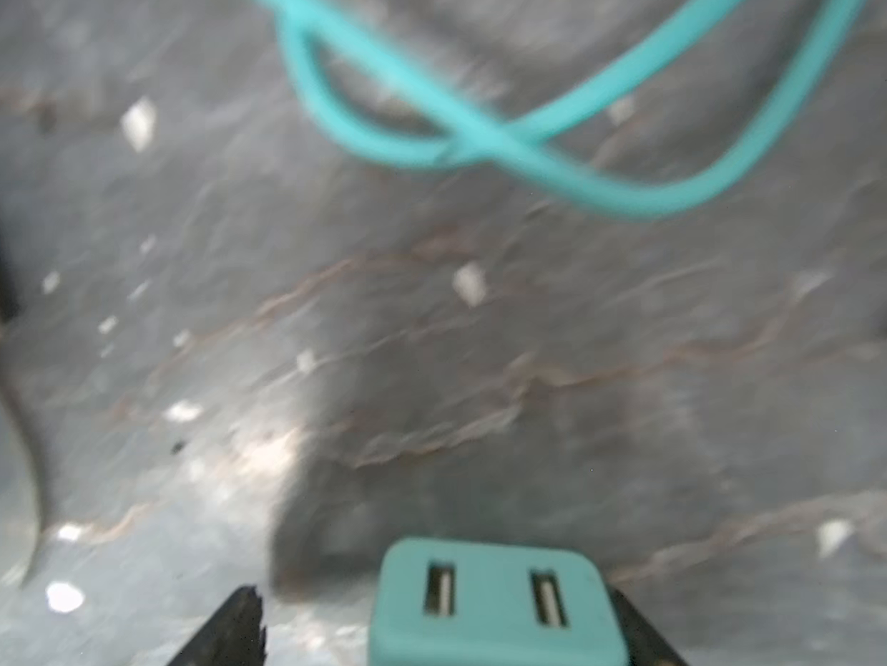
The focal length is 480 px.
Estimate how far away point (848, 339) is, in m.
0.079
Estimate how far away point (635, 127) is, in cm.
7.3
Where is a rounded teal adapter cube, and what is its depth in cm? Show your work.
Pixel: (497, 661)
Edges: (369, 650), (628, 662)
Size in pixels = √((628 − 369)² + (662 − 650)²) = 259 px
Actual size ≈ 3.7 cm
Depth = focal length × actual size / size in pixels = 480 × 3.7 / 259 = 6.9 cm
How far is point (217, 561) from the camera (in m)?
0.101
